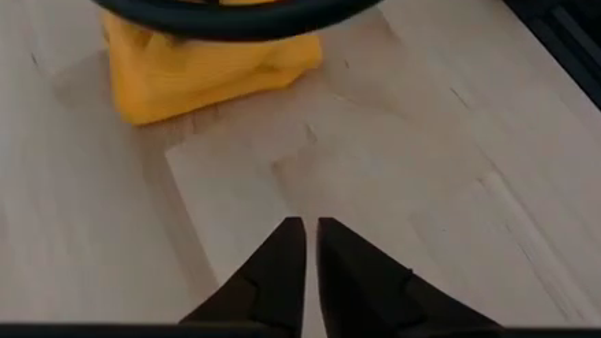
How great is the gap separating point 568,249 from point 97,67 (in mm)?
271

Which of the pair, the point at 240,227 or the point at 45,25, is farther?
the point at 45,25

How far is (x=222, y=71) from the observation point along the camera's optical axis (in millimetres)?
214

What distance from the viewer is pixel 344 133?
23.7cm

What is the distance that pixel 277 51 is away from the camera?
0.730 ft

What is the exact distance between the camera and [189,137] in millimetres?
243

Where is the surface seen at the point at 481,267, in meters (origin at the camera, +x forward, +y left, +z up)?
(0.210, -0.084, -0.046)

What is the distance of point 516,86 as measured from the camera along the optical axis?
23.7 centimetres

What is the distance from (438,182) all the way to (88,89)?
0.206 meters

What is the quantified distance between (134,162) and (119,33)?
0.069 metres

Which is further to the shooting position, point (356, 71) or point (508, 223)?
point (356, 71)

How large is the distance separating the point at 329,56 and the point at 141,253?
0.148 metres

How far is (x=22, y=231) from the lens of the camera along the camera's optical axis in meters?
0.233

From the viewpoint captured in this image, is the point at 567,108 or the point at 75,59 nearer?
the point at 567,108

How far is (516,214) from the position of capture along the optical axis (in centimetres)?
21.7

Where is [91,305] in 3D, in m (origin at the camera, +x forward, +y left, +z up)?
(0.218, 0.106, -0.069)

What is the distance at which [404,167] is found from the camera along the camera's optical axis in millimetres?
228

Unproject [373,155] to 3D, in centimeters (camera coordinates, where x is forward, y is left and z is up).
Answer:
(23.1, -3.7, 0.7)

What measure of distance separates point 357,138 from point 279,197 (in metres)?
0.051

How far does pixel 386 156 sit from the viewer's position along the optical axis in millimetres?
231
